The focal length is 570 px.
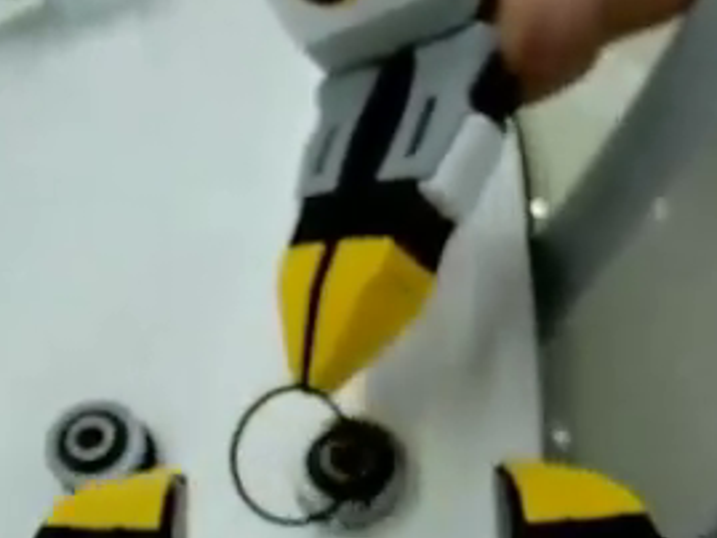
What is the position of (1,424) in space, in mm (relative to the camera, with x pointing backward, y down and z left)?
(-213, 75, 159)

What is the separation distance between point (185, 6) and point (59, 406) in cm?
64.6

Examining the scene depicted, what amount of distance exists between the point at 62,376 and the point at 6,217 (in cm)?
16.0

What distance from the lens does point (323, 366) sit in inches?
6.45

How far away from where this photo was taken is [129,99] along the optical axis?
18.22 inches

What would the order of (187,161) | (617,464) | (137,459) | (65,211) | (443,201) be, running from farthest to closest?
(187,161), (65,211), (617,464), (137,459), (443,201)

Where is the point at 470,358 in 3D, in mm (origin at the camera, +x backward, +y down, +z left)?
(-251, 41, -50)

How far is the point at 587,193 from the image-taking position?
0.931 feet

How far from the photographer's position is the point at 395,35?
0.632 ft

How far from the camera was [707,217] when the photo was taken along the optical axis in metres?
0.212

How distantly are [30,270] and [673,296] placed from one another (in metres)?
0.335

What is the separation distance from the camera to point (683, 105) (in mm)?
225

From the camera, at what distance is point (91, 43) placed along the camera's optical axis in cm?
59.5

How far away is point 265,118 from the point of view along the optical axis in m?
0.426

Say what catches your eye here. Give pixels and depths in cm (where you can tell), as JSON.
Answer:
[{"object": "metal wheel", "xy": [350, 467], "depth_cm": 19.0}, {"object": "thin black rubber ring", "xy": [289, 451]}]

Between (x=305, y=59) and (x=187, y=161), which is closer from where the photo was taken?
(x=187, y=161)

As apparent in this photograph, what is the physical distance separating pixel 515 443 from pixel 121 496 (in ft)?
0.546

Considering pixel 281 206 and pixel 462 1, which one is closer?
pixel 462 1
